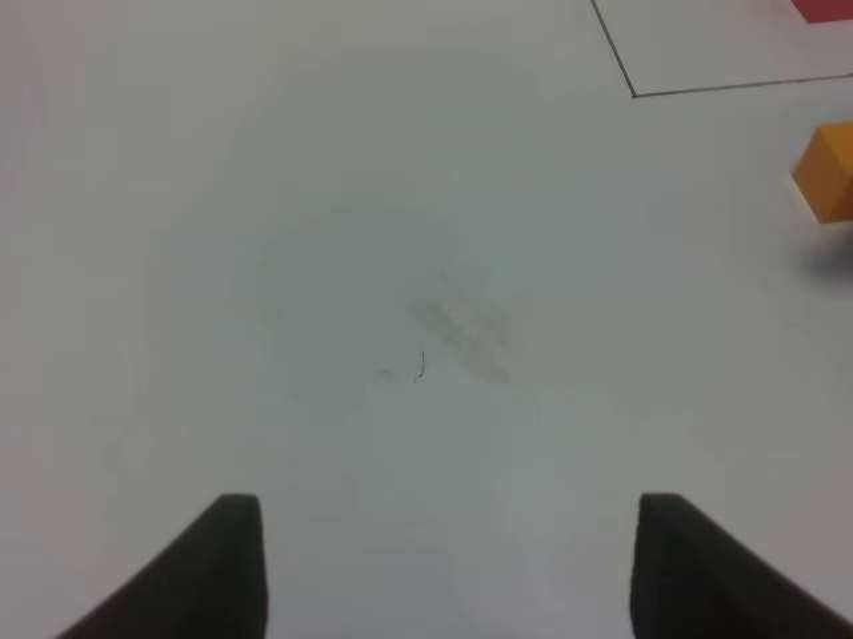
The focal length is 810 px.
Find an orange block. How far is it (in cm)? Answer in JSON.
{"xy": [829, 169], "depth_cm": 41.2}
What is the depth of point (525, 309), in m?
0.400
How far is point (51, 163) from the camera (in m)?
0.464
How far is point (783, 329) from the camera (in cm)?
39.1
